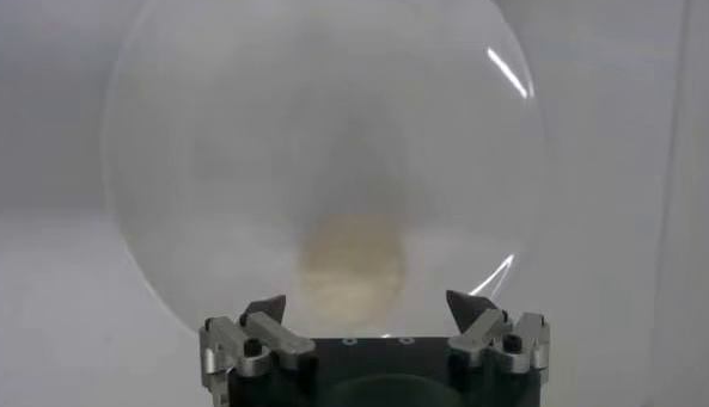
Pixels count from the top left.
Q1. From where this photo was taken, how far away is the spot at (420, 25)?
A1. approx. 29.4 centimetres

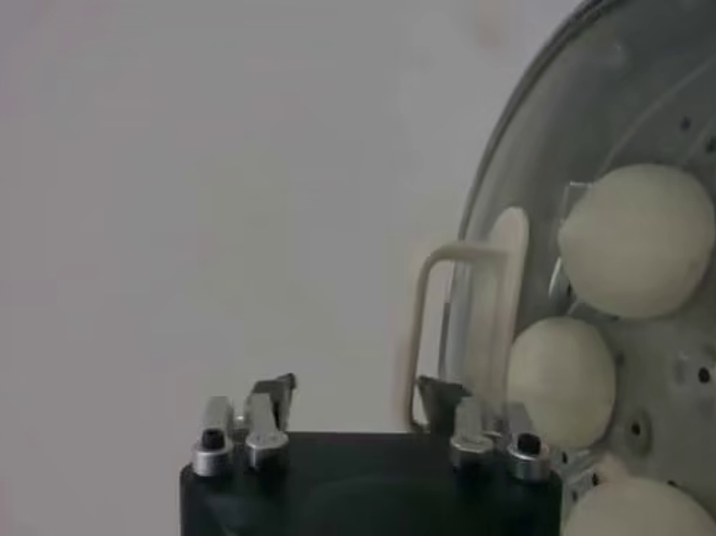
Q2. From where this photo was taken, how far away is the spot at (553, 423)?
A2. approx. 26.1 centimetres

